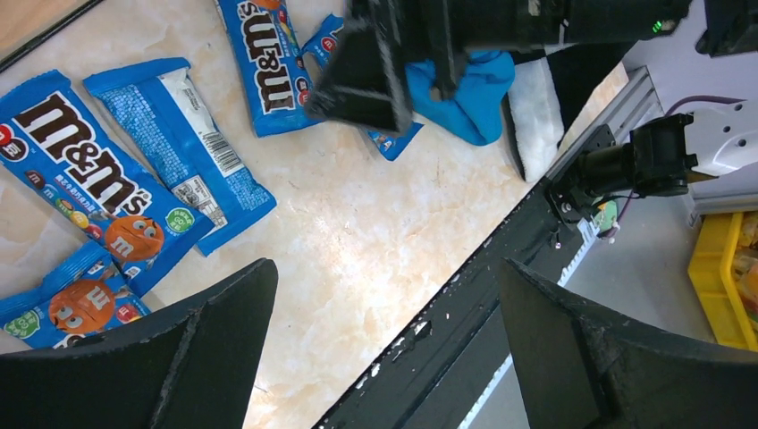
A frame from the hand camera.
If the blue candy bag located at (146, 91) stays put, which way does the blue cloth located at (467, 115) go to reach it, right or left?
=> left
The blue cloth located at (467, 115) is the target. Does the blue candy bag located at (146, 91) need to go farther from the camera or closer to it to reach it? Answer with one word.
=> farther
